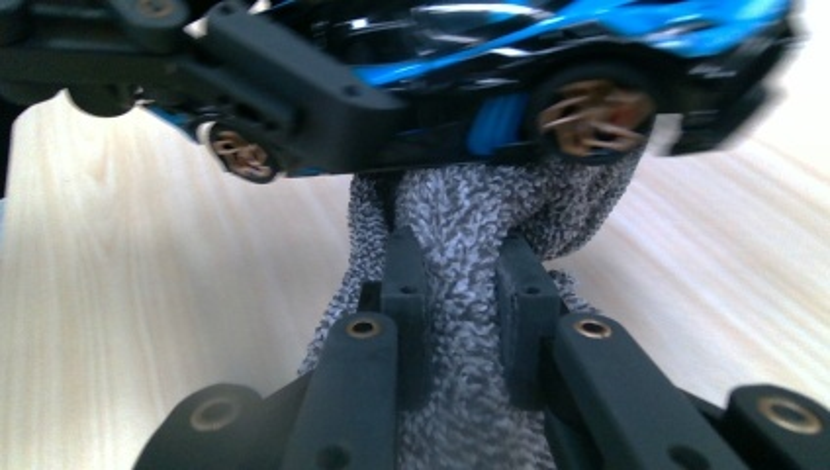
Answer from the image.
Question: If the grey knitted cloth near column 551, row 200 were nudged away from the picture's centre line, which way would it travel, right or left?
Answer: right

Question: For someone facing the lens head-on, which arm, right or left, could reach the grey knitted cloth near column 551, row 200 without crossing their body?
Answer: left

